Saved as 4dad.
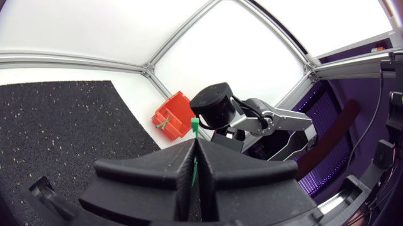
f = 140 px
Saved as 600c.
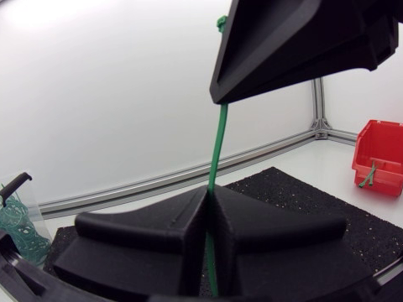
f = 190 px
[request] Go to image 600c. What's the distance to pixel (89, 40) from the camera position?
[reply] Roughly 0.38 m
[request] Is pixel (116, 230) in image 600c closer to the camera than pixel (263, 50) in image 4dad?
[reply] Yep
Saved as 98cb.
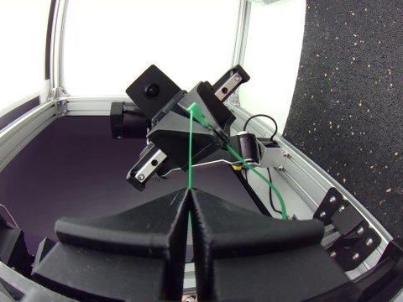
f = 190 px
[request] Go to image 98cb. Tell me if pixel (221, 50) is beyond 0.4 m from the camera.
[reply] Yep
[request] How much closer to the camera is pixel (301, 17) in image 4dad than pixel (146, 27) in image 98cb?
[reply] 0.18 m
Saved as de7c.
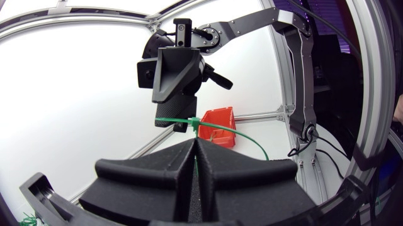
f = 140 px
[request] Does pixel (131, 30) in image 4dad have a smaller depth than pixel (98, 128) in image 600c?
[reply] Nope
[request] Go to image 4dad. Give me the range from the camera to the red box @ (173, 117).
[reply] Roughly 0.73 m
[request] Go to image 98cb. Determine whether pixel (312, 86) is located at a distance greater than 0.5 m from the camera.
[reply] Nope
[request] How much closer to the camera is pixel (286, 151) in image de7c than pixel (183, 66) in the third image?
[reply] 0.28 m
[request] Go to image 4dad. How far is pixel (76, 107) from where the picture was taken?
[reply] Roughly 0.29 m
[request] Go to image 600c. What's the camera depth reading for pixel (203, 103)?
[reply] Roughly 0.54 m
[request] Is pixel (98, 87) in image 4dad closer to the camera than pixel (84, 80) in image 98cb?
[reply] Yep
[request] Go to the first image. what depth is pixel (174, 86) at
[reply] Roughly 0.85 m
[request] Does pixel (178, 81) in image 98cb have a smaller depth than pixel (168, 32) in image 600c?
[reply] Nope
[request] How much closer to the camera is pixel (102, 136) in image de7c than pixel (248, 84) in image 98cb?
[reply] 0.14 m
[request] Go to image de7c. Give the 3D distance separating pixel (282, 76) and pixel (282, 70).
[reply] Roughly 0.03 m
